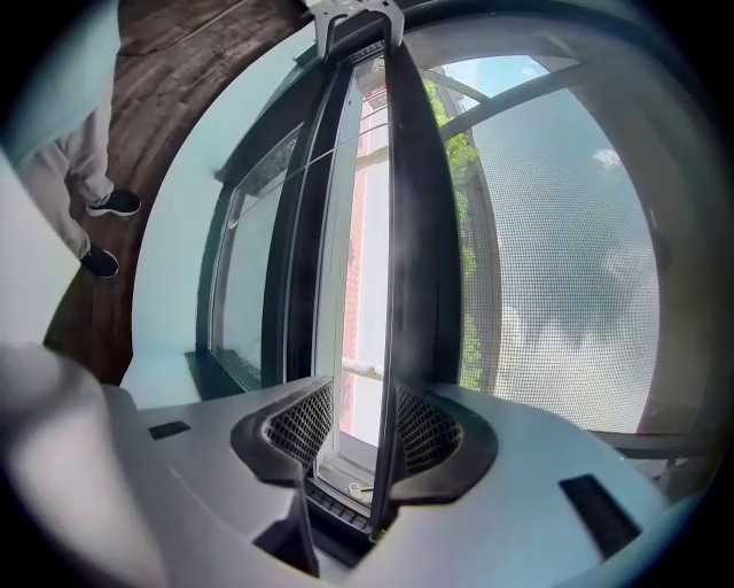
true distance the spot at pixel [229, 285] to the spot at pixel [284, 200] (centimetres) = 64.8
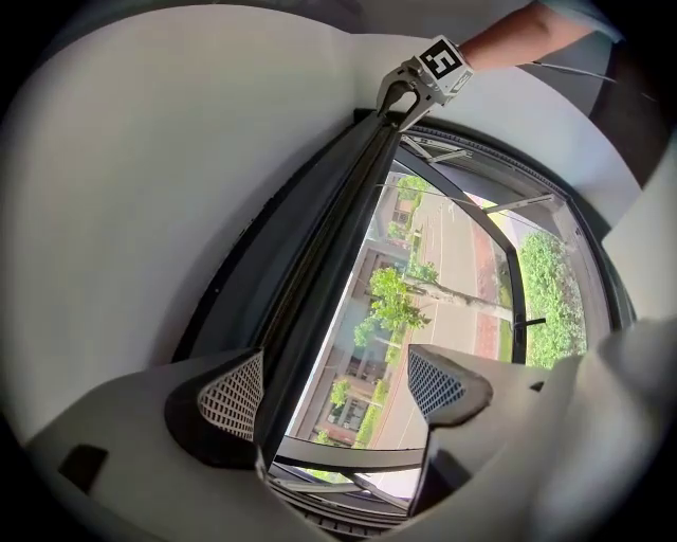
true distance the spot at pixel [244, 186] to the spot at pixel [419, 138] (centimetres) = 52.6
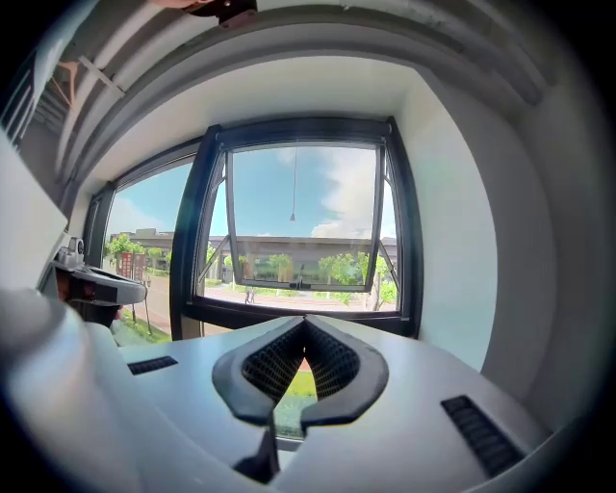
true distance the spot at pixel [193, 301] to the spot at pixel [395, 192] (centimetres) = 90.6
